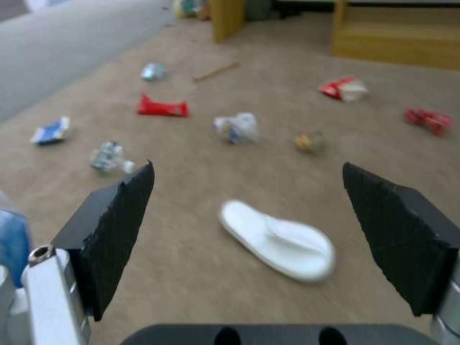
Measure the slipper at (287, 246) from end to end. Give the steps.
Physical size ~ 25.6 cm
Opposite edges: (222, 224), (334, 263)
Size in the image = sqrt((334 - 222)**2 + (263 - 224)**2) = 119 px
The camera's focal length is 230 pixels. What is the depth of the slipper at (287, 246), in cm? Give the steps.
Depth = focal length * physical size / size in the image = 230 * 25.6 / 119 = 49.5 cm
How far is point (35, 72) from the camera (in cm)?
143.1
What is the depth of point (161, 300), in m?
0.48
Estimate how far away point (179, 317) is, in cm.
45.8
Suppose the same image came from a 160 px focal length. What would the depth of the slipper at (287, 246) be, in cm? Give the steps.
Depth = focal length * physical size / size in the image = 160 * 25.6 / 119 = 34.4 cm
